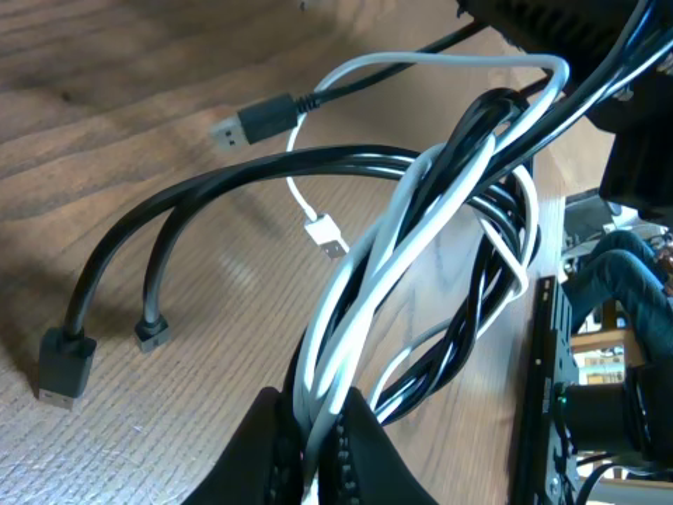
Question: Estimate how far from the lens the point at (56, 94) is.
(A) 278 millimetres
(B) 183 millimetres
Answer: (B) 183 millimetres

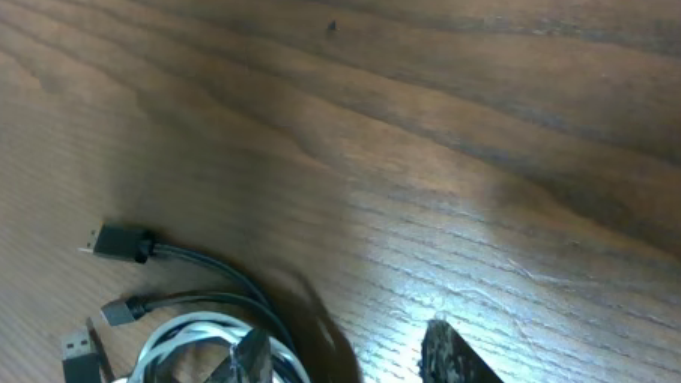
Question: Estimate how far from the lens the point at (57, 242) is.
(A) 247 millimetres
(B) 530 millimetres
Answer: (A) 247 millimetres

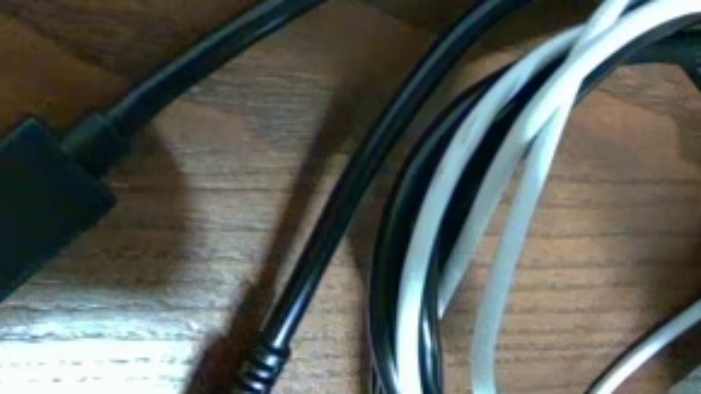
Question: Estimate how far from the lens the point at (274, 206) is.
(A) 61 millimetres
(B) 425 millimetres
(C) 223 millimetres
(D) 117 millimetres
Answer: (D) 117 millimetres

